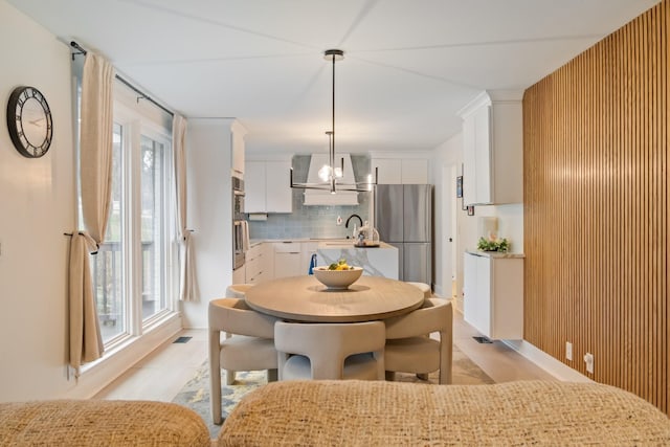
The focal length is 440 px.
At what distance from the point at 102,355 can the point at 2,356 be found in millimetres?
824

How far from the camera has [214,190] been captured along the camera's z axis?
5.02 metres

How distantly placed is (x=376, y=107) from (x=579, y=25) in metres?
2.18

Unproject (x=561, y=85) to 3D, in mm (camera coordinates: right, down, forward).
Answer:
(1769, -1078, 3396)

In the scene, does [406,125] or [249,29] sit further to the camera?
[406,125]

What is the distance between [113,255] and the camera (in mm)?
3787

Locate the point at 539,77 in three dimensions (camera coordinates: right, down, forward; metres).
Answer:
(1.71, -1.22, 3.64)

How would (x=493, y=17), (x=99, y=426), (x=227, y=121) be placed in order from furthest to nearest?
(x=227, y=121)
(x=493, y=17)
(x=99, y=426)

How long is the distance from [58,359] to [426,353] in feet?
7.61

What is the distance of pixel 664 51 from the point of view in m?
2.34

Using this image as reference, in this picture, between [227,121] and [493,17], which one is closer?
[493,17]

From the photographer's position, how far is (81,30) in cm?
268

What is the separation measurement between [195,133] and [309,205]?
10.8ft

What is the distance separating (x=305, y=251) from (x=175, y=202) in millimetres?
3168

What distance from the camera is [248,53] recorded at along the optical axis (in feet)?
10.00

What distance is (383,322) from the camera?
231 centimetres

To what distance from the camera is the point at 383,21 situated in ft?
8.34

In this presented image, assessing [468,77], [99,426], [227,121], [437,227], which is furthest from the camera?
[437,227]

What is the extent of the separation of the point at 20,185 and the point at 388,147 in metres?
5.43

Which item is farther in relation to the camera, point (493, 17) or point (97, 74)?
point (97, 74)

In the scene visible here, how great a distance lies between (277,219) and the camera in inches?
318

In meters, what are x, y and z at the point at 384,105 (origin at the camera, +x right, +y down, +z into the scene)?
(0.51, -1.21, 4.45)

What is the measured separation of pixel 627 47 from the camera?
2.62m
